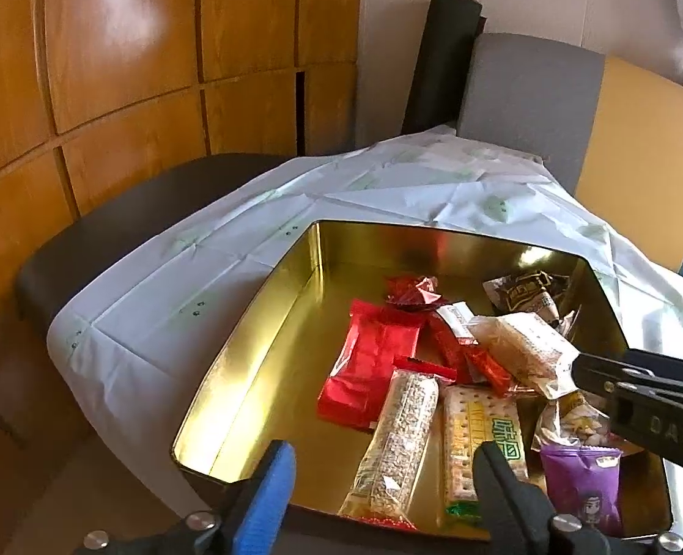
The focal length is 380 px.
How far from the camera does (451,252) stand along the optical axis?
14.15 inches

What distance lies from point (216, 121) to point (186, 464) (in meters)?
0.907

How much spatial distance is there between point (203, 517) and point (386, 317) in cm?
24.2

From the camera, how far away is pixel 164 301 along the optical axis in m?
0.357

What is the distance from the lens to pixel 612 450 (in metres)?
0.157

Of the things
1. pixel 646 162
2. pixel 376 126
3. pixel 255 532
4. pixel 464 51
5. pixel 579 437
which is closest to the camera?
pixel 255 532

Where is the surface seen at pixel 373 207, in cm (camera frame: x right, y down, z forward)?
(4.1, -9.5, 49.9)

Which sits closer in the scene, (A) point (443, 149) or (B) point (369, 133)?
(A) point (443, 149)

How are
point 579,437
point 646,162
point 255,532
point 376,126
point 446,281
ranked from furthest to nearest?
point 376,126, point 646,162, point 446,281, point 579,437, point 255,532

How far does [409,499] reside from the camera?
171mm

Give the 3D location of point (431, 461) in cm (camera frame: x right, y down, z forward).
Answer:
(5.4, 11.1, 20.5)

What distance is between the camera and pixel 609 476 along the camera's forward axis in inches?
5.69

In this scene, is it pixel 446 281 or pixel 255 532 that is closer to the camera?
pixel 255 532

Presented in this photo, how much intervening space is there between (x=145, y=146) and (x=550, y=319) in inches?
32.88

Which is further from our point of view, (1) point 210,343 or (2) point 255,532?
(1) point 210,343

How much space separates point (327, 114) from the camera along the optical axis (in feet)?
4.212

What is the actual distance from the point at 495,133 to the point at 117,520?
137.8cm

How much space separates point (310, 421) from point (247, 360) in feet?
0.206

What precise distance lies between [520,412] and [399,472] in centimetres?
9.4

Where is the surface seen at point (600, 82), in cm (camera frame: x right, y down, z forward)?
(65.9, -57.4, 74.1)

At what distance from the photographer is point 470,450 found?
0.606 feet

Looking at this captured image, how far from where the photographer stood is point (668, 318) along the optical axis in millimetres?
311

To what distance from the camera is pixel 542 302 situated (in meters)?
0.274
